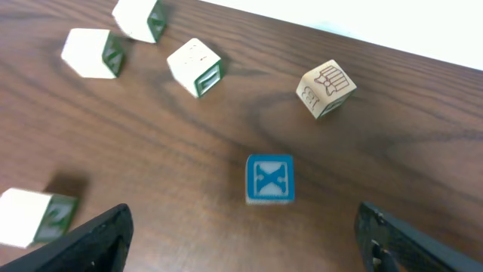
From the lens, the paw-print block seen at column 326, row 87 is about 18 cm away.
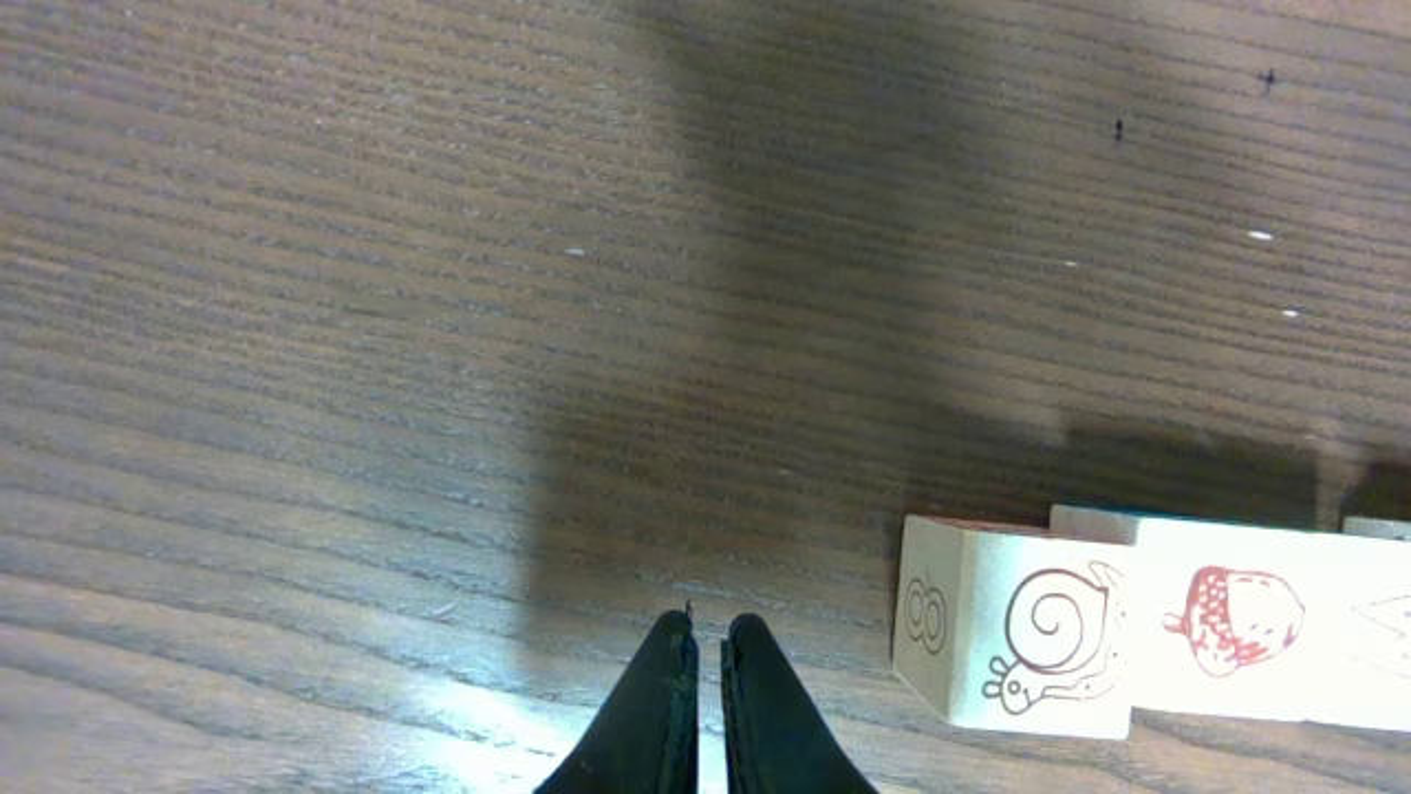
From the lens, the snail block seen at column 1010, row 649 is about 11 cm away.
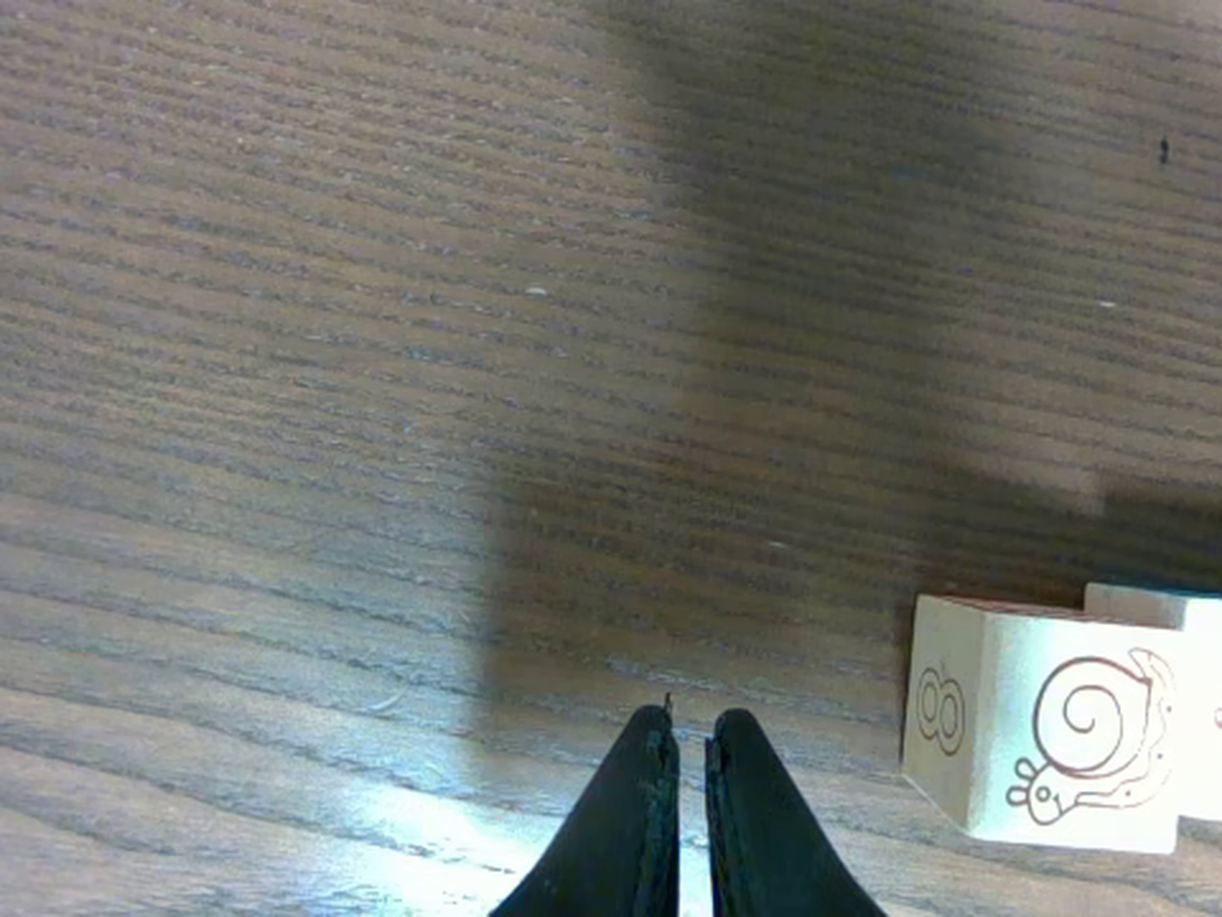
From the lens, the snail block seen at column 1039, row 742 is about 11 cm away.
